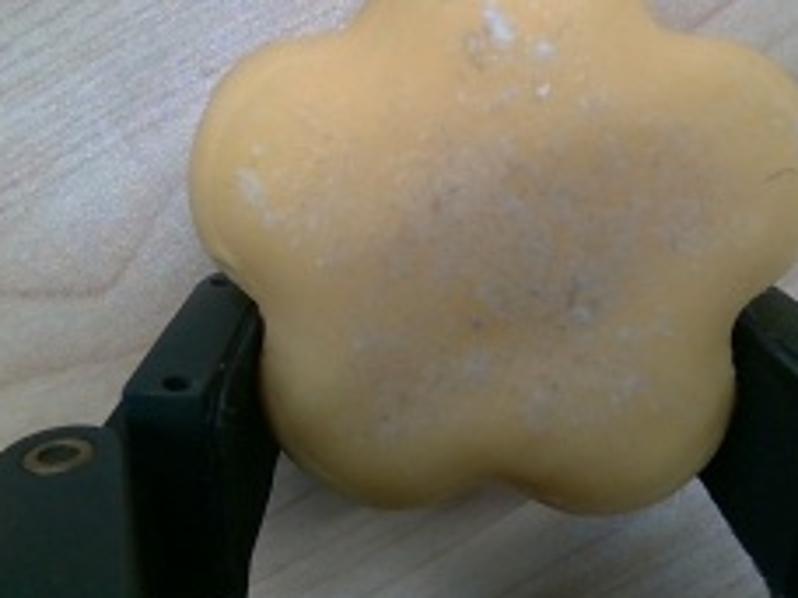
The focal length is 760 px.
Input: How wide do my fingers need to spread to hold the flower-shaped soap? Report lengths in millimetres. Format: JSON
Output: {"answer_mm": 62}
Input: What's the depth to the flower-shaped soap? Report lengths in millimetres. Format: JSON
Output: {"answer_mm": 74}
